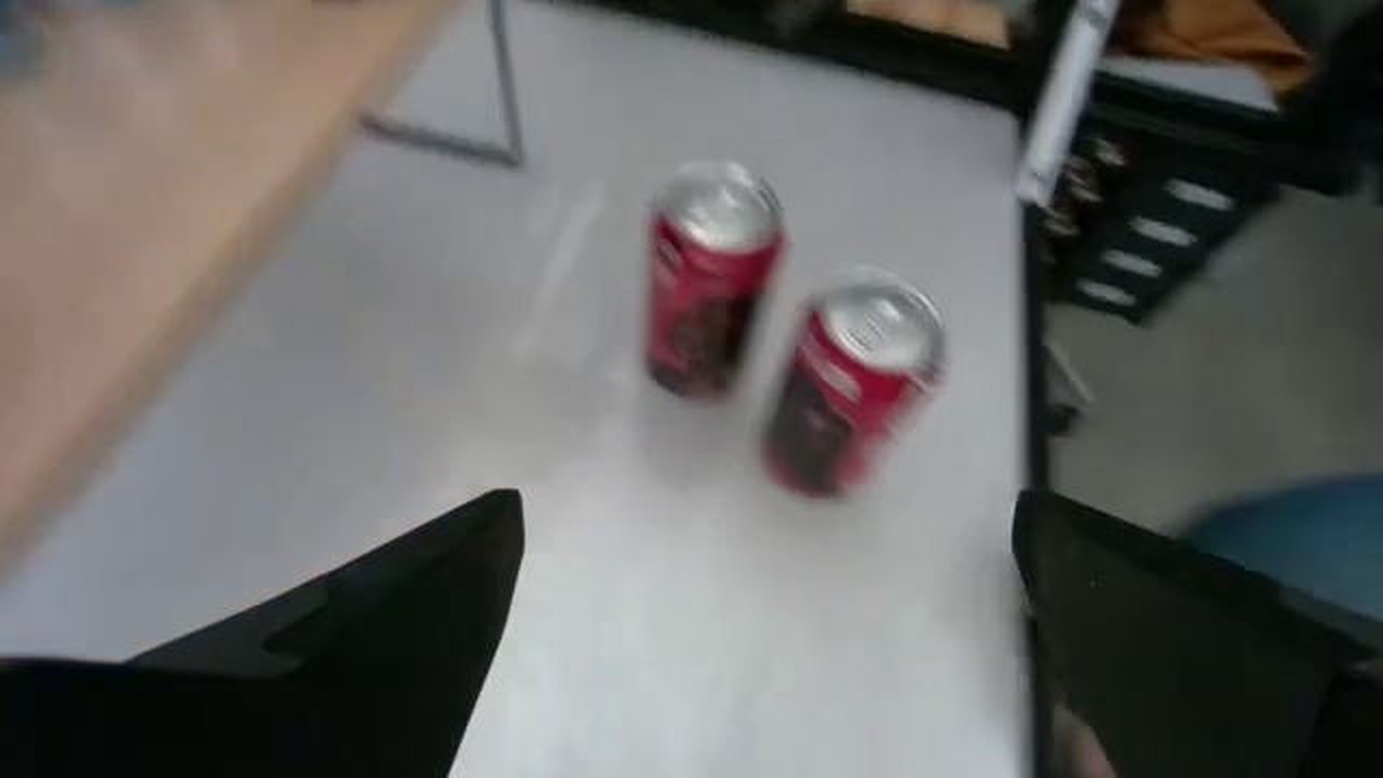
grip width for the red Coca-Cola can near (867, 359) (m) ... 0.057
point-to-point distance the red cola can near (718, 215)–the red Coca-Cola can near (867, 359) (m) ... 0.093
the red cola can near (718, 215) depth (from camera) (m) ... 0.312
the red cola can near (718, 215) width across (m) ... 0.054
